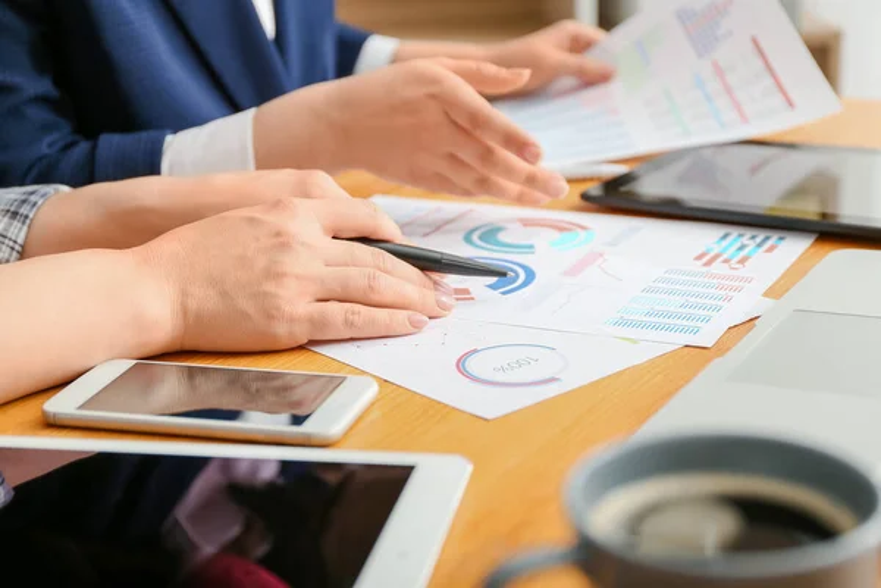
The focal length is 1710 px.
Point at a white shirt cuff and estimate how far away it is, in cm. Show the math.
Position in the image: (212, 147)
Opposite edges: (162, 162), (253, 135)
Span in pixels = sqrt((253 - 162)**2 + (162 - 135)**2) = 95 px
Actual span ~ 5.5 cm
Depth = focal length * actual span / span in pixels = 1710 * 5.5 / 95 = 99.0 cm
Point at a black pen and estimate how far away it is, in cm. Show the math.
Position in the image: (436, 260)
Opposite edges: (345, 240), (508, 275)
Span in pixels = sqrt((508 - 345)**2 + (275 - 240)**2) = 167 px
Actual span ~ 7.9 cm
Depth = focal length * actual span / span in pixels = 1710 * 7.9 / 167 = 80.9 cm
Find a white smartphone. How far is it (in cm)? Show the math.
Position in the image: (213, 403)
Opposite edges: (52, 397), (366, 406)
Span in pixels = sqrt((366 - 52)**2 + (406 - 397)**2) = 314 px
Actual span ~ 12.8 cm
Depth = focal length * actual span / span in pixels = 1710 * 12.8 / 314 = 69.7 cm
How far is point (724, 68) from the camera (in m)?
1.075
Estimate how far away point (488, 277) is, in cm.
82.1
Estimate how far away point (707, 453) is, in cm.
51.4
